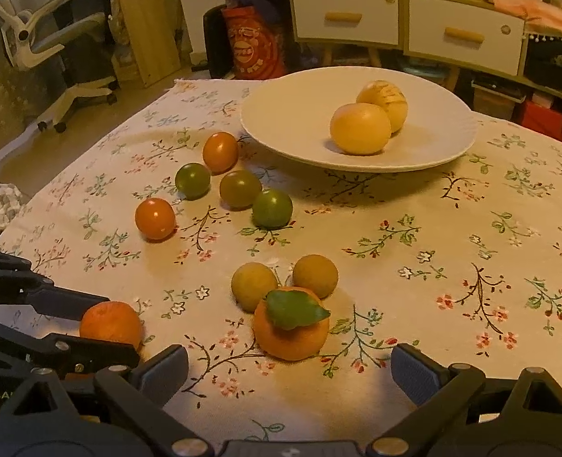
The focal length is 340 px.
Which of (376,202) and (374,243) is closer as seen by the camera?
(374,243)

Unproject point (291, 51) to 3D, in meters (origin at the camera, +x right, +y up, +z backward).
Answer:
(0.041, 0.732, -1.269)

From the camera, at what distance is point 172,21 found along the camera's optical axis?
157.6 cm

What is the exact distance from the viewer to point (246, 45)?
1.232m

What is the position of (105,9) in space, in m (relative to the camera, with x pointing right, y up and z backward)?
(-0.879, 1.143, -1.288)

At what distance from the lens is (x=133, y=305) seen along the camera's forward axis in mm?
205

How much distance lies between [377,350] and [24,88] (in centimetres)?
224.6

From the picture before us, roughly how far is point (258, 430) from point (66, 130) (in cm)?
182.3

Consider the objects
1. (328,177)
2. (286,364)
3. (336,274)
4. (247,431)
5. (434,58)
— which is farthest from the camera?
(434,58)

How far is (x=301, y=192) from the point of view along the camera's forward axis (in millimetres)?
267

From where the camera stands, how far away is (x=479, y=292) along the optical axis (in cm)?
17.3

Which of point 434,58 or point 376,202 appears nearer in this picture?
point 376,202

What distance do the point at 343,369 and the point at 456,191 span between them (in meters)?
0.163

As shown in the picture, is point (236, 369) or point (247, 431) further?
point (236, 369)

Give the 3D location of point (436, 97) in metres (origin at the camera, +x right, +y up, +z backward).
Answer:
(0.153, 0.136, -0.299)

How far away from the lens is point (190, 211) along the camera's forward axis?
10.56 inches

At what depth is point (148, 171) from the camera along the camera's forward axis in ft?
1.050

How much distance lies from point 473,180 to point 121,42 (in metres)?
1.800

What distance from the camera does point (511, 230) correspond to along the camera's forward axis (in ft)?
0.668

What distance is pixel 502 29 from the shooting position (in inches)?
27.92

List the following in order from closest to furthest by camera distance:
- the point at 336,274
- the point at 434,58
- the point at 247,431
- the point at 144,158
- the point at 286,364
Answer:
1. the point at 247,431
2. the point at 286,364
3. the point at 336,274
4. the point at 144,158
5. the point at 434,58

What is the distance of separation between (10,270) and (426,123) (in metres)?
0.350

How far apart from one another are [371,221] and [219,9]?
134.4 centimetres
